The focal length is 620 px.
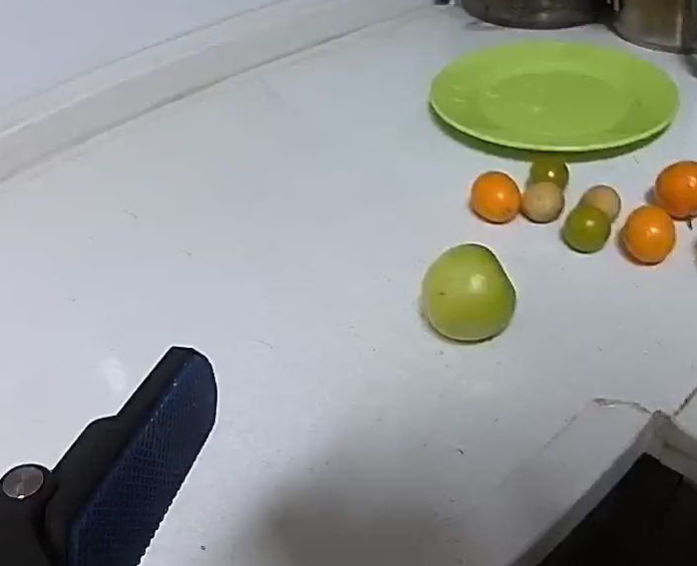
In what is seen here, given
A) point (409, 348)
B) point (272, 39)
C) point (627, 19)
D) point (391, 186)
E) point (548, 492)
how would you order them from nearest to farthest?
1. point (548, 492)
2. point (409, 348)
3. point (391, 186)
4. point (627, 19)
5. point (272, 39)

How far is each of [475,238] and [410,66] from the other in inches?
11.92

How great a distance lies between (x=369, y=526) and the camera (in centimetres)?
25.7

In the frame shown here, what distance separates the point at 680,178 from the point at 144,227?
0.39 metres

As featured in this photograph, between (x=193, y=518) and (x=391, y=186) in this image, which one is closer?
(x=193, y=518)

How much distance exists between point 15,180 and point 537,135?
0.50 m

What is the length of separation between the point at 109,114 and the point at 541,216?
45.8cm

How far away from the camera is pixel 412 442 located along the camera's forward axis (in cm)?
28.5

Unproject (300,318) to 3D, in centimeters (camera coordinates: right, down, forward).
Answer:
(-2.8, 2.1, 36.0)

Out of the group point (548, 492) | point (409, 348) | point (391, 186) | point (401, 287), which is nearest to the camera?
point (548, 492)

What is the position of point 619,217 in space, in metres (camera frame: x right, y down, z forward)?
(0.179, -0.040, 0.378)

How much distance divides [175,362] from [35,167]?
22.20 inches

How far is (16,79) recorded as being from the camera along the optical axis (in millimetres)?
538

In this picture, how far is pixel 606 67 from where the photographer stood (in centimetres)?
52.6

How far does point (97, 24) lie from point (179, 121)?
0.14 m

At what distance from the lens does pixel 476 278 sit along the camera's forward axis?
0.986 feet

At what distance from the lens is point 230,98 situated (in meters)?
0.62

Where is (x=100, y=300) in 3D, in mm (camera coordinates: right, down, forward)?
(-172, 17, 401)

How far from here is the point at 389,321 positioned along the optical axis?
34.7 centimetres

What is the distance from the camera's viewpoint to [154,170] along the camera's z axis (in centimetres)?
52.1

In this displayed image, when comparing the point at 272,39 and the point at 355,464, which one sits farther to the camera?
the point at 272,39

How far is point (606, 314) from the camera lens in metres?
0.32

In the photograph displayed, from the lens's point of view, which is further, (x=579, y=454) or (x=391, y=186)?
(x=391, y=186)
